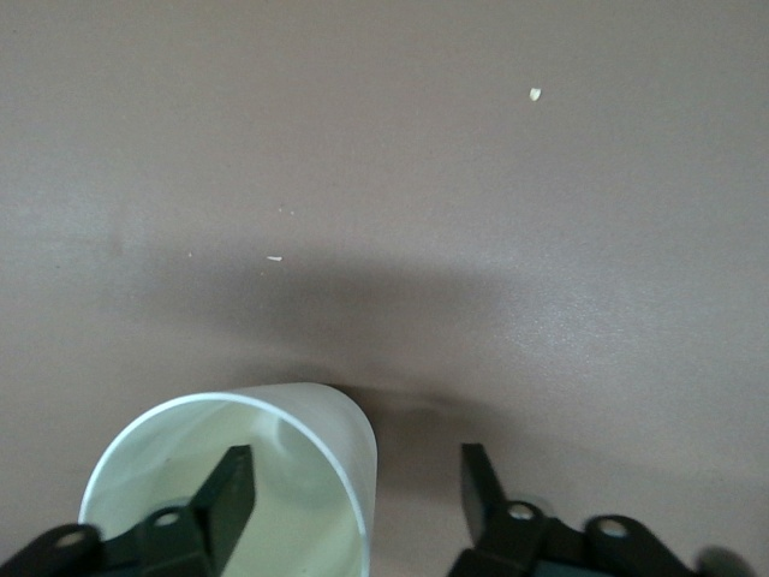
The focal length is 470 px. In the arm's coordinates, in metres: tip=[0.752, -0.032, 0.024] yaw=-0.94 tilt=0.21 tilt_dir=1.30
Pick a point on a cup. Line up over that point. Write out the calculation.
Cup: pixel (334, 462)
Spot straight below the gripper: (362, 450)
Offset right in the picture ≈ 0.004 m
Offset up in the picture ≈ 0.016 m (measured in the arm's xy plane; from this camera angle, the point appears below the landing spot)
Picture right, in the arm's axes = (cos(yaw), sin(yaw)) = (cos(-0.94), sin(-0.94)) = (0.590, -0.808)
Picture up, in the arm's axes = (-sin(yaw), cos(yaw)) = (0.808, 0.590)
Move = offset right · picture right + offset up · picture up = 0.004 · (0.590, -0.808) + 0.016 · (0.808, 0.590) = (0.015, 0.006) m
Target = tip + move = (0.752, -0.032) + (0.015, 0.006) = (0.767, -0.026) m
Length of the move = √(0.015² + 0.006²) = 0.016 m
Already lined up (within 0.02 m)? 0.016 < 0.02, so yes
